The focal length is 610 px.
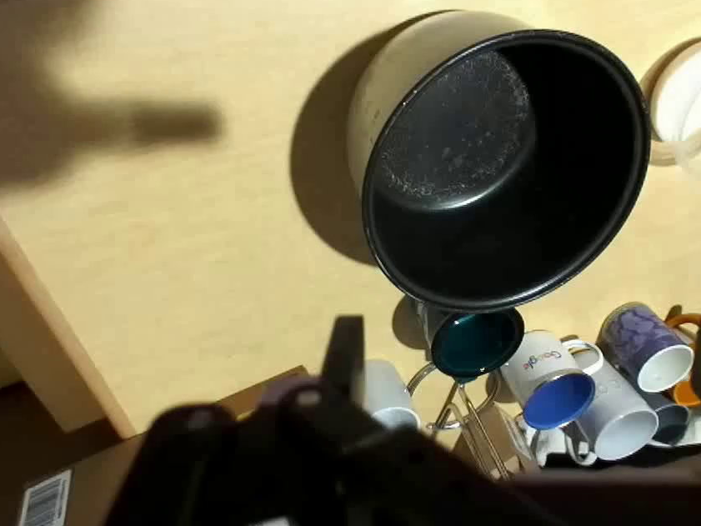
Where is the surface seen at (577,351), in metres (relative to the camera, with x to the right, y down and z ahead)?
(0.307, 0.120, 0.804)

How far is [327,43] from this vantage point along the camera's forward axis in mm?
530

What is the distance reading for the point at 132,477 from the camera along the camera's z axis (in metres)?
0.104

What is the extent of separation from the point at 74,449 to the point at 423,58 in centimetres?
76.9

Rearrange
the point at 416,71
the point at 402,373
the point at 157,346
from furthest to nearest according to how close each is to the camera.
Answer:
1. the point at 402,373
2. the point at 157,346
3. the point at 416,71

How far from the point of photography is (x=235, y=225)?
61.4 centimetres

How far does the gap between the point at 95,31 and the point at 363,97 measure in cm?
21.0

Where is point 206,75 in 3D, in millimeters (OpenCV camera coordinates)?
(-119, -157, 528)

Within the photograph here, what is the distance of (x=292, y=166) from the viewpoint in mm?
590

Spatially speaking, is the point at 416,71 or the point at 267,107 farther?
the point at 267,107

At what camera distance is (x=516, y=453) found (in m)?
0.825

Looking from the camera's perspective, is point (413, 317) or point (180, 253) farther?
point (413, 317)

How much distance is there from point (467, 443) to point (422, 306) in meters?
0.283

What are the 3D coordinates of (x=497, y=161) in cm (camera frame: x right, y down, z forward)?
(15.2, -10.6, 62.4)

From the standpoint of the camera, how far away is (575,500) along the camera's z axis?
0.092 meters

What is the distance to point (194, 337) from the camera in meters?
0.681

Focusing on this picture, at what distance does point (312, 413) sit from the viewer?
0.117 metres

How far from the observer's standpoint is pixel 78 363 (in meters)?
0.671

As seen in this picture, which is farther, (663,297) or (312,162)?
(663,297)

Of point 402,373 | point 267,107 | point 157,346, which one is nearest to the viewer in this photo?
point 267,107

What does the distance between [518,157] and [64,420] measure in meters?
0.642

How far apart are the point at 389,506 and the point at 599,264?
2.405 ft

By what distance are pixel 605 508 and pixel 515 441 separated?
31.52 inches
